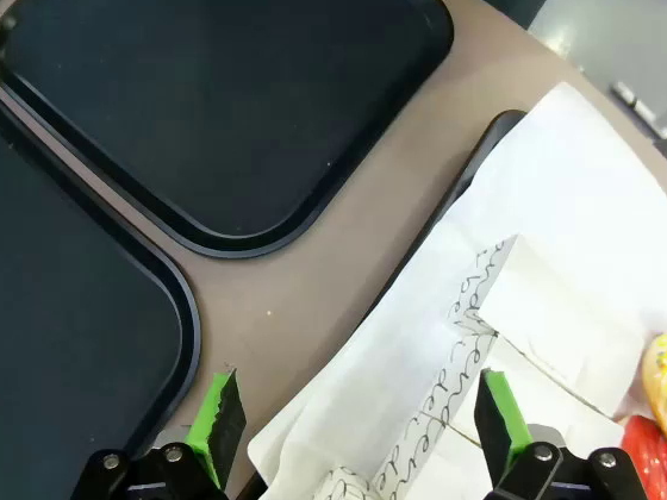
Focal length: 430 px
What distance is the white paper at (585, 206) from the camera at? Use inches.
10.2
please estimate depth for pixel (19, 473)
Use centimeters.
20.5
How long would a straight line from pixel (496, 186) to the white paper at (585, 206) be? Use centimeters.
6.9
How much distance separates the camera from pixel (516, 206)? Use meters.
0.261
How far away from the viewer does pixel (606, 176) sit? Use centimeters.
26.8
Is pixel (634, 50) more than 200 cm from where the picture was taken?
No.
